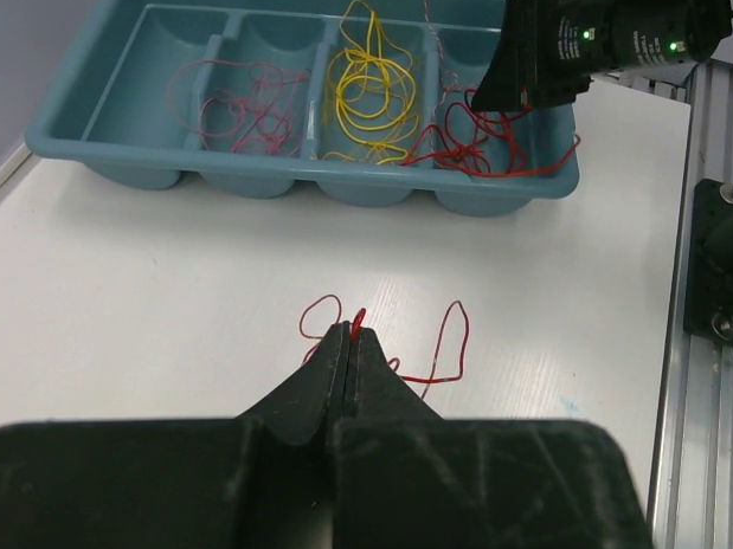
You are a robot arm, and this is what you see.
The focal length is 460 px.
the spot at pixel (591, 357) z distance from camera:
43.2 centimeters
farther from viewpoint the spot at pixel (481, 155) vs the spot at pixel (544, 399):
the spot at pixel (481, 155)
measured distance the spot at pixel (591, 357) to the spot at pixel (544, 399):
6.5 centimeters
